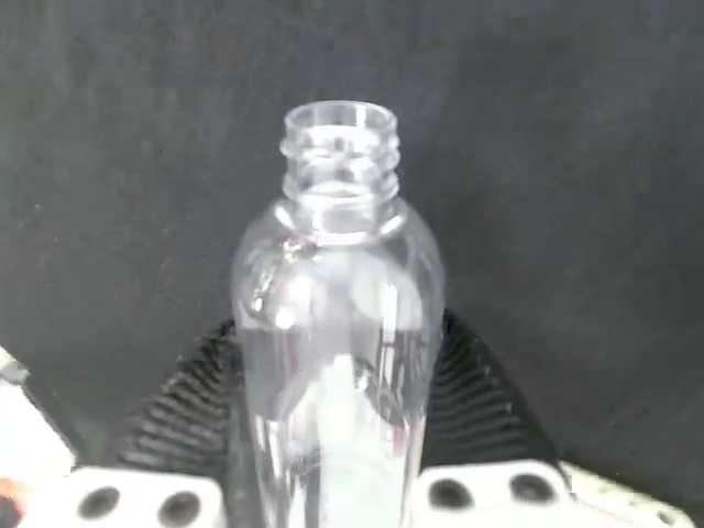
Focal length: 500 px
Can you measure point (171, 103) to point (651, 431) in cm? 17.2 cm
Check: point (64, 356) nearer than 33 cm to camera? yes
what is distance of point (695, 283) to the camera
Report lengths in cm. 12.8 cm
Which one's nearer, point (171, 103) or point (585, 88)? point (585, 88)
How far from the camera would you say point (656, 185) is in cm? 11.7 cm
